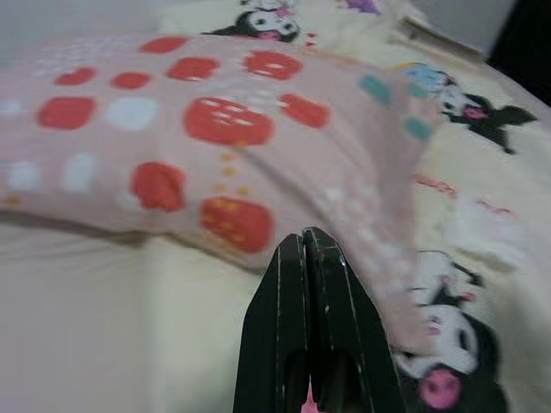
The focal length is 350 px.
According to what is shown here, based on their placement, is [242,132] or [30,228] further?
[30,228]

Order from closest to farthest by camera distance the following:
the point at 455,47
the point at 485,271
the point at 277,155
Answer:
the point at 277,155 → the point at 485,271 → the point at 455,47

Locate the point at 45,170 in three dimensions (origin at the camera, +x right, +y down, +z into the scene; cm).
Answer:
(-25.0, -4.0, 36.8)

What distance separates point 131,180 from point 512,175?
20.19 inches

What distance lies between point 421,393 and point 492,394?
0.100 metres

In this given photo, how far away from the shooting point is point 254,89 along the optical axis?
1.260 feet

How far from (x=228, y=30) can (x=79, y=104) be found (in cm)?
48.7

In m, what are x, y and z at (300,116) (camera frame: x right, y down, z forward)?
(0.021, -0.095, 0.363)

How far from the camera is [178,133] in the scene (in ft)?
1.131

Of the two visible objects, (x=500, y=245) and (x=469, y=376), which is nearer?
(x=469, y=376)

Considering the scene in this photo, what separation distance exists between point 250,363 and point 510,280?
1.484 ft

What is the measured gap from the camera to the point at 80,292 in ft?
1.328

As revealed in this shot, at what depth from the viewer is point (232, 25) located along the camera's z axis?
2.557 ft

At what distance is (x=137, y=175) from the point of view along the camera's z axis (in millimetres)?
341

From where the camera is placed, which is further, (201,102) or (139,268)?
(139,268)

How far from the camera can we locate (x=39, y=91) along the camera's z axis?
41.3 centimetres

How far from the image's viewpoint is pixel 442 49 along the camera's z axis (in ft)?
2.442

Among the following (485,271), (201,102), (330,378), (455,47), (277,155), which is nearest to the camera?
(330,378)

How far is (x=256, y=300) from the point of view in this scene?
0.268 ft

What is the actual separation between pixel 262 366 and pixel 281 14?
866 mm

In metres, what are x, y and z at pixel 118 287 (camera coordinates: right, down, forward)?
(-0.190, 0.093, 0.408)

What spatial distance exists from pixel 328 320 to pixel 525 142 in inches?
25.29

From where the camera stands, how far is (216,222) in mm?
333
